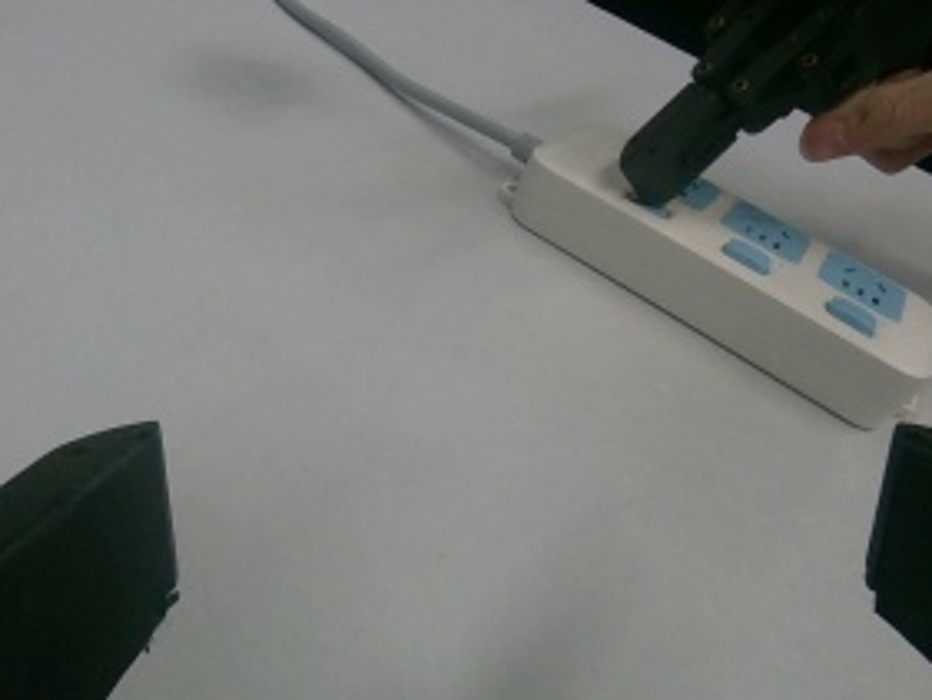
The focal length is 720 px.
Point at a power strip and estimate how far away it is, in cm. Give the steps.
Location: (794, 306)
Edge pixels: (537, 150), (924, 383)
Size in pixels = sqrt((924 - 537)**2 + (383 - 150)**2) = 452 px
True size ~ 16.3 cm
Depth = focal length * true size / size in pixels = 720 * 16.3 / 452 = 26.0 cm
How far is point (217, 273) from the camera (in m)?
0.23
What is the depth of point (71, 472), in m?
0.07
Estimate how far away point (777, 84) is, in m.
0.26
